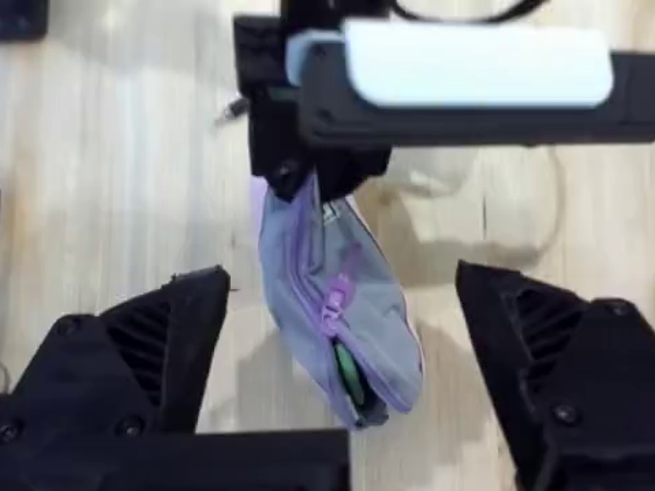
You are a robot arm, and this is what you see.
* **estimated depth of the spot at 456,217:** 41.8cm
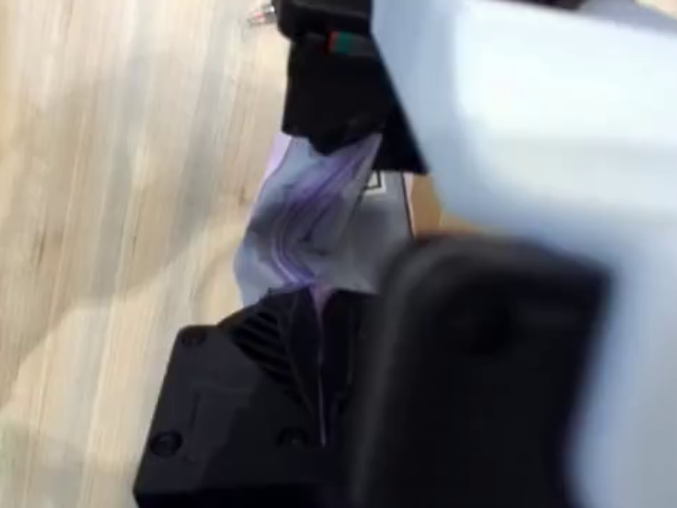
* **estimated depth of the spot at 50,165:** 32.7cm
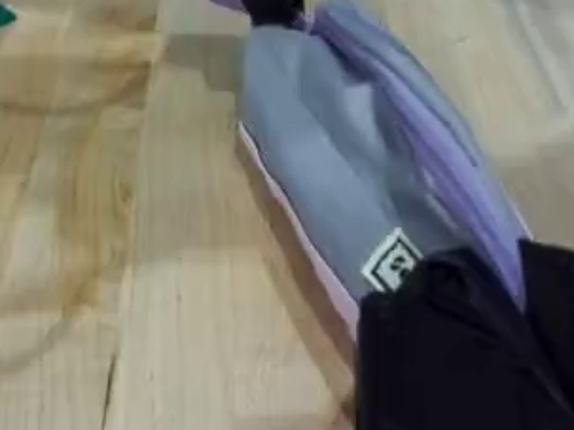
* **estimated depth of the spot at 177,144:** 33.9cm
